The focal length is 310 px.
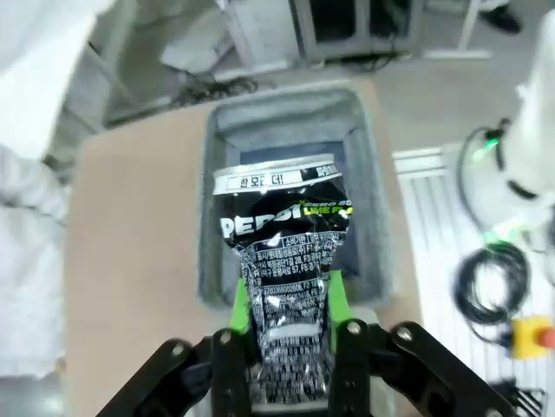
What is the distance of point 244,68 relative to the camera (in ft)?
5.278

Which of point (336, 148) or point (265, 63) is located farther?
point (265, 63)

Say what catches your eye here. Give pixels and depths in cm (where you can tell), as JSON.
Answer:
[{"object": "black can", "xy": [285, 227], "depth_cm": 12.3}, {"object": "basket", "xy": [209, 218]}]

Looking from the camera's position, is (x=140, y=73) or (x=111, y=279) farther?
(x=140, y=73)

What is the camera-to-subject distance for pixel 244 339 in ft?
0.379

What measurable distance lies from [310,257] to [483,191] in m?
0.474

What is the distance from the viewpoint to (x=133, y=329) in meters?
0.429

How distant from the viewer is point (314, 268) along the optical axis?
0.127 m

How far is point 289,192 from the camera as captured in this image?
12.2 centimetres

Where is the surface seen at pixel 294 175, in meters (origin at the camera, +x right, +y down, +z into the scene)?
(0.007, -0.015, 0.126)

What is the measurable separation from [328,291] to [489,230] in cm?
50.6

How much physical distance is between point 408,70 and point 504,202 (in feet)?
4.237

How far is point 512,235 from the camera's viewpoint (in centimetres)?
46.7

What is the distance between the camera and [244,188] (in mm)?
123

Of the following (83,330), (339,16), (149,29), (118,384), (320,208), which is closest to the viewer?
(320,208)

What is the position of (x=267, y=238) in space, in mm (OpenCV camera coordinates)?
(-4, 10, 124)

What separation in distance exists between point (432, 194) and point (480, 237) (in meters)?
0.126

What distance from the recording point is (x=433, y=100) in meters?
1.354
